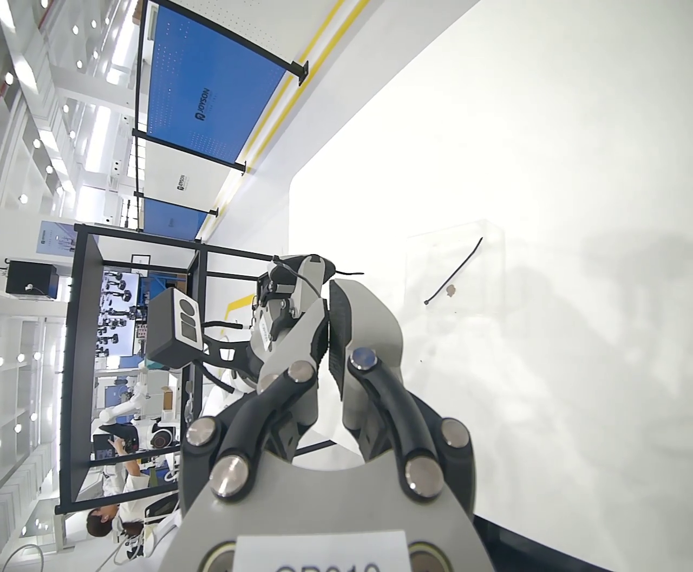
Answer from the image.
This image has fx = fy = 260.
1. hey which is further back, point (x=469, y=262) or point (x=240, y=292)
point (x=240, y=292)
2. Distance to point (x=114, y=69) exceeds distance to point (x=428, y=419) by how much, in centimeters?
288
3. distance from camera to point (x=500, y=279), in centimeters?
27
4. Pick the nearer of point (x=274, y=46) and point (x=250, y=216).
point (x=274, y=46)
